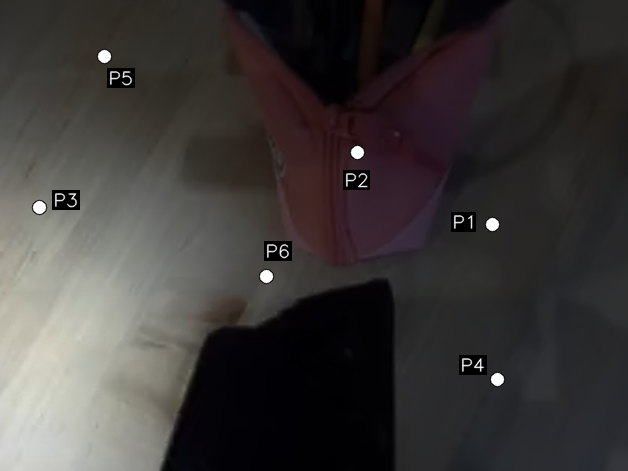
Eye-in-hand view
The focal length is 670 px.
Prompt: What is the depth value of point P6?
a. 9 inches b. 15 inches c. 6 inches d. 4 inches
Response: b

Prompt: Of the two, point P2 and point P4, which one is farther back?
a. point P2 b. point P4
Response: b

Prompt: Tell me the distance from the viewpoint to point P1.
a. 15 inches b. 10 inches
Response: a

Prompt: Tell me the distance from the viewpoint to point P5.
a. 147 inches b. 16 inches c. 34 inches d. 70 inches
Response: b

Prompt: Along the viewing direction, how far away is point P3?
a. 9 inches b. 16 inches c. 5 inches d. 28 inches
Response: b

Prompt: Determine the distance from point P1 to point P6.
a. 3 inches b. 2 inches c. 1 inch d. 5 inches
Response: d

